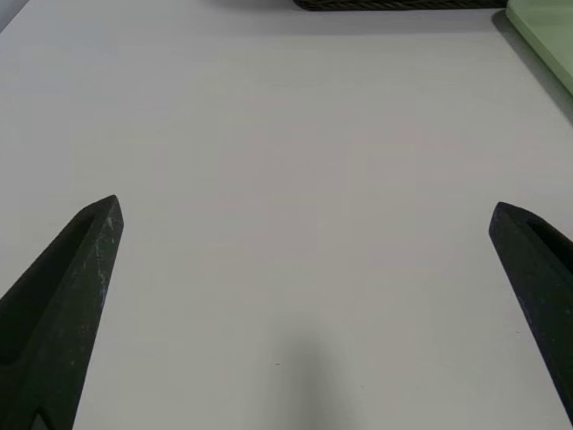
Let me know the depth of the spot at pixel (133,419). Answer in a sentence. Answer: The depth of the spot at pixel (133,419) is 17 cm.
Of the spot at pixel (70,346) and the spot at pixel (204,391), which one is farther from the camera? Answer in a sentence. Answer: Seen from the camera, of the spot at pixel (204,391) and the spot at pixel (70,346) the further one is the spot at pixel (204,391).
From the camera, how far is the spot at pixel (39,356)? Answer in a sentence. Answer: Relative to the camera, the spot at pixel (39,356) sits at a depth of 7 cm.
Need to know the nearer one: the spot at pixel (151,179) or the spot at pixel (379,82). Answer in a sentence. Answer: Between the spot at pixel (379,82) and the spot at pixel (151,179), the nearer to the camera turns out to be the spot at pixel (151,179).
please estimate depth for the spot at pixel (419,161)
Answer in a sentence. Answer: The spot at pixel (419,161) is at a depth of 29 cm.
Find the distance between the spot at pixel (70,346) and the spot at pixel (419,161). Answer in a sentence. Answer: From the spot at pixel (70,346) to the spot at pixel (419,161) it is 24 cm.
